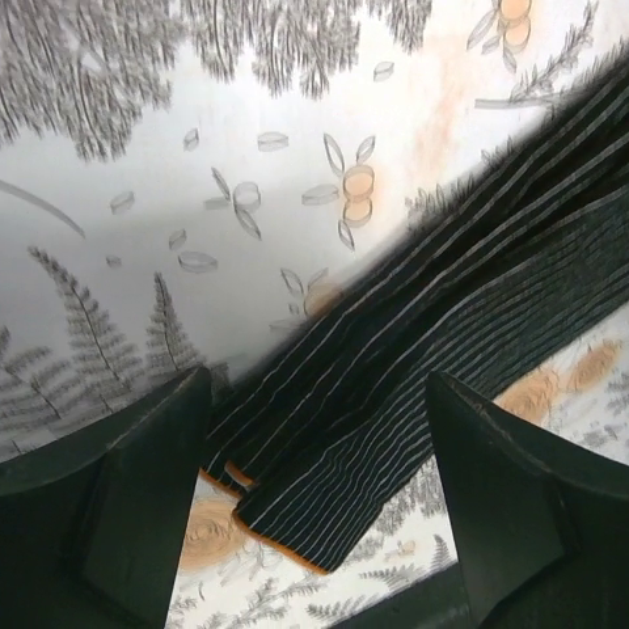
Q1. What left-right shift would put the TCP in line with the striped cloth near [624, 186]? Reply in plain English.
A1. The arm's lateral step to align the jaws with the striped cloth near [624, 186] is 0.103 meters to the right.

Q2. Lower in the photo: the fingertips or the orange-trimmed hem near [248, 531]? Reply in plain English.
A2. In the photo, the orange-trimmed hem near [248, 531] appears lower than the fingertips.

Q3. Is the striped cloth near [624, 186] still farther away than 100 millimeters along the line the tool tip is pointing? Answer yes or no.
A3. No.

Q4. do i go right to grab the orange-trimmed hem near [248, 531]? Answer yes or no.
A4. No.

